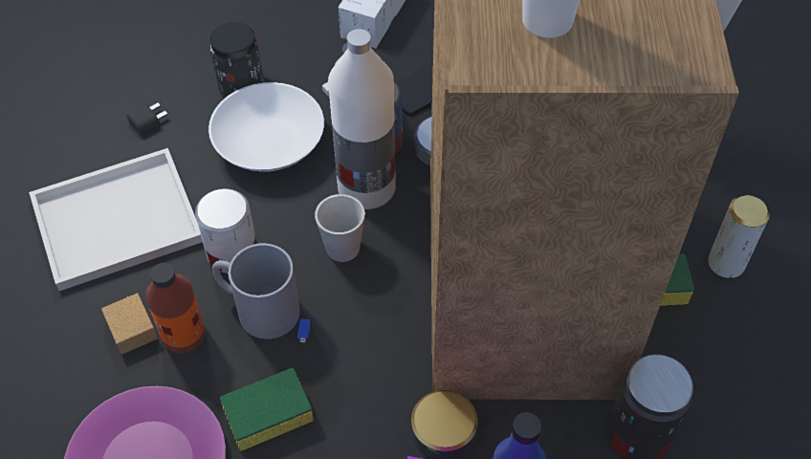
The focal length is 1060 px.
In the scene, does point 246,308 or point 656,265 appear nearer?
point 656,265

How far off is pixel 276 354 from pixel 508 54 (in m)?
0.65

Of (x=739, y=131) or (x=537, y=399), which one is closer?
(x=537, y=399)

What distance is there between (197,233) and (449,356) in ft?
1.48

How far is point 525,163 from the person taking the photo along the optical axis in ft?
3.27

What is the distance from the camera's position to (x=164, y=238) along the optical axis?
1548 mm

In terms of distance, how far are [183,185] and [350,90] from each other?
0.37 metres

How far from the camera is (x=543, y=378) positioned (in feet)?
4.43

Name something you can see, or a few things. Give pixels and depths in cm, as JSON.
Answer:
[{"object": "plug", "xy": [303, 330], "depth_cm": 145.4}, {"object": "sponge", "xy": [267, 408], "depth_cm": 135.2}]

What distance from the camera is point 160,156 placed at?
5.325ft

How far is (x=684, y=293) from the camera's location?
1457mm

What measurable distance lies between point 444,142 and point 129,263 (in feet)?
2.30

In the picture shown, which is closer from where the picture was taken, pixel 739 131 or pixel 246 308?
pixel 246 308

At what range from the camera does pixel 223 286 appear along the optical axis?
1460 mm

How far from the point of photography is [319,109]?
1.64 meters

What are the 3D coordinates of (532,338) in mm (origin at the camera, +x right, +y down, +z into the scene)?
(152, 131, 1267)

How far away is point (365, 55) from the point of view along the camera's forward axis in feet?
4.47

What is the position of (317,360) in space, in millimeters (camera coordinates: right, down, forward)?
(-120, 178, 1433)
